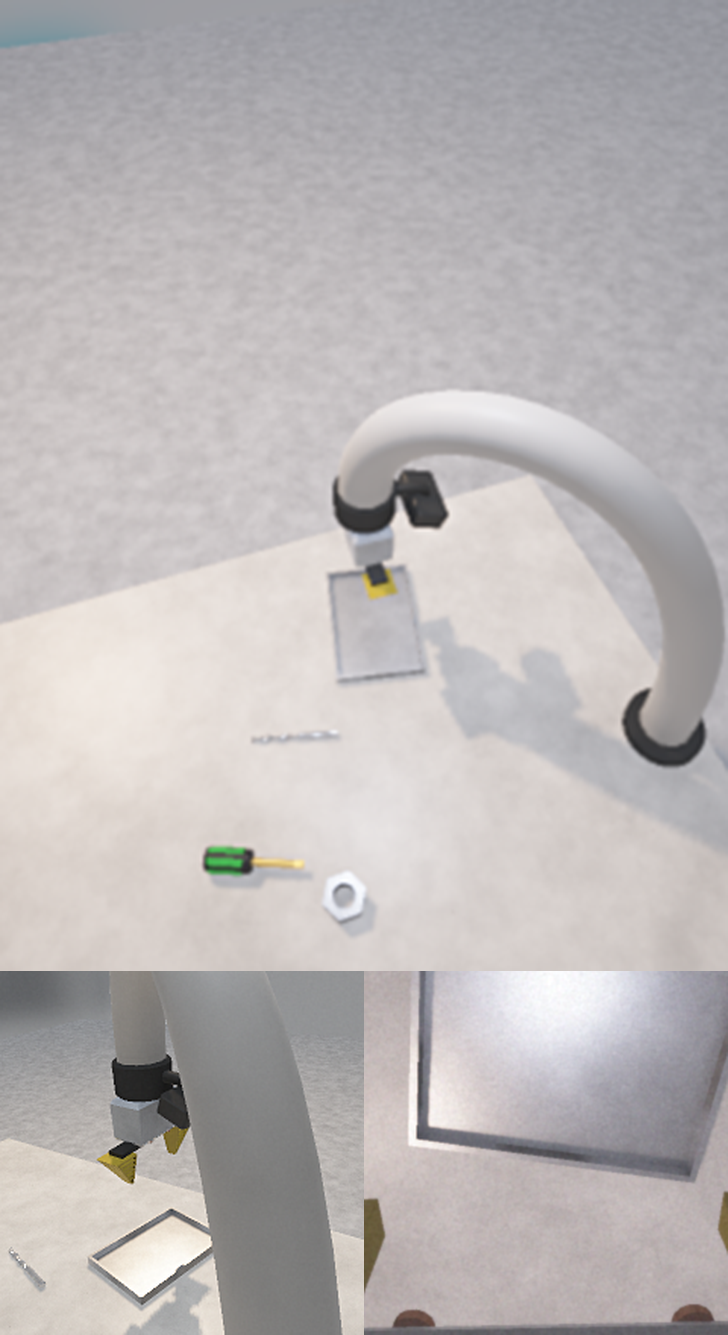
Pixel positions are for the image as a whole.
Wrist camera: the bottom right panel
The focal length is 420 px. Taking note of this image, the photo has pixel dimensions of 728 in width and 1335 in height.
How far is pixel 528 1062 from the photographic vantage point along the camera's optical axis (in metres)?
0.21

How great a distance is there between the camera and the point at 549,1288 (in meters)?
0.28

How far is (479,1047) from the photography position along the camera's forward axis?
0.689 feet

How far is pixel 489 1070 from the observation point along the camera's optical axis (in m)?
0.21

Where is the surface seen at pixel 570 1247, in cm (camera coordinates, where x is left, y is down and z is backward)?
(-1.5, 5.9, -26.9)

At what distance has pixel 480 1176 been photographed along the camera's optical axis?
24.7 cm

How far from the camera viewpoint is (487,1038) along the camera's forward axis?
0.21 metres

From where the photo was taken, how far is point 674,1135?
0.753 feet

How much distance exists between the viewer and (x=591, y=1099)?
0.726 feet

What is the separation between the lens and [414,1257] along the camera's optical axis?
0.28 meters
